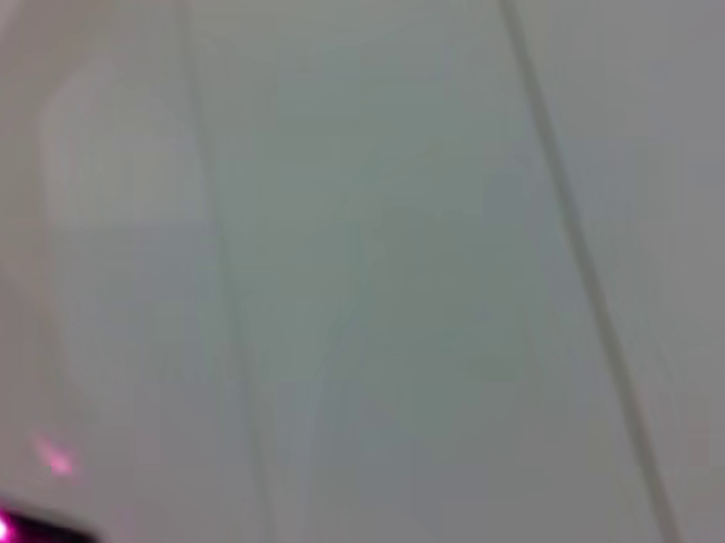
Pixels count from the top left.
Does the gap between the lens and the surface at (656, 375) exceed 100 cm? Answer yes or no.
No
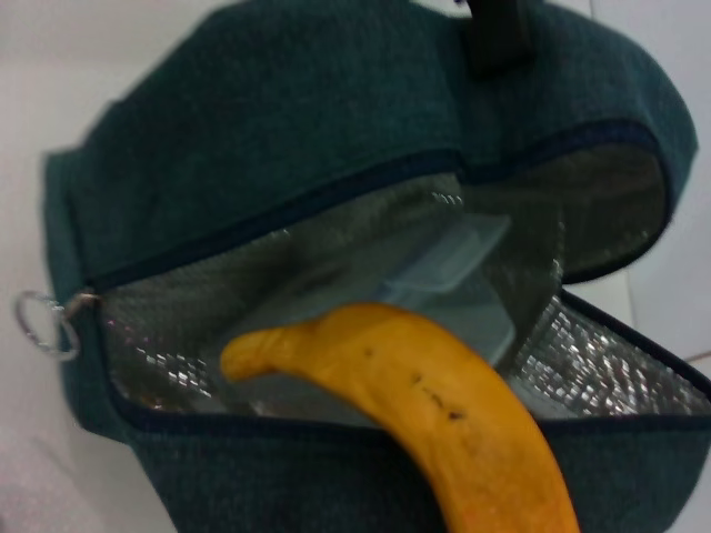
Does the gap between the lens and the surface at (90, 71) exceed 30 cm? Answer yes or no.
Yes
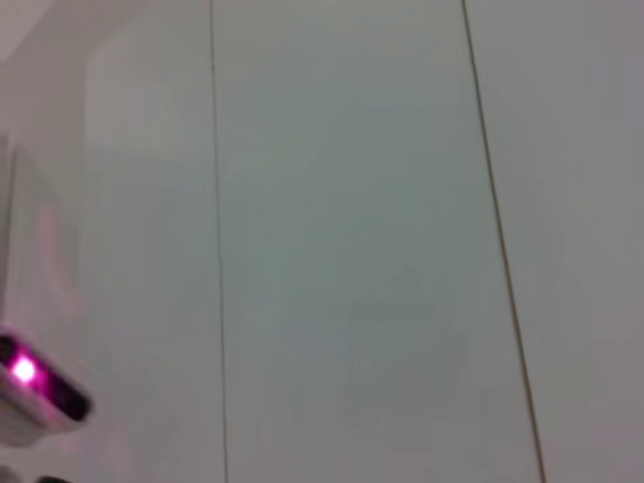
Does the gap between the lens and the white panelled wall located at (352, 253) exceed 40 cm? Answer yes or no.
Yes
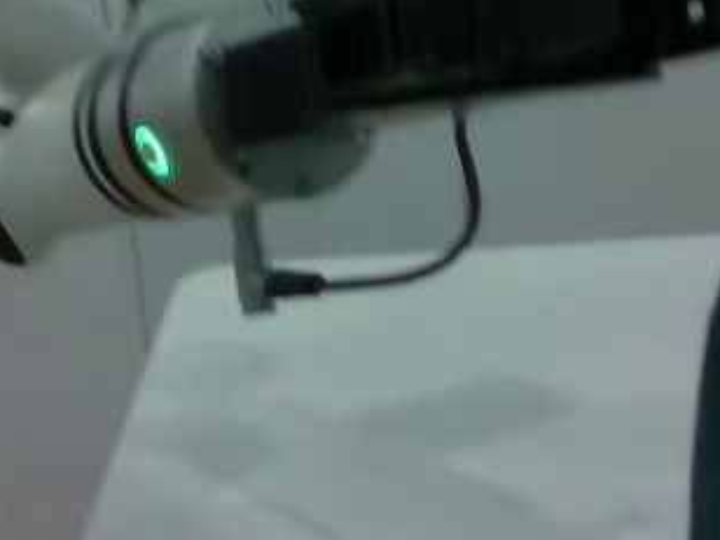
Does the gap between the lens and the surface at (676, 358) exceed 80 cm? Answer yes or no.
No
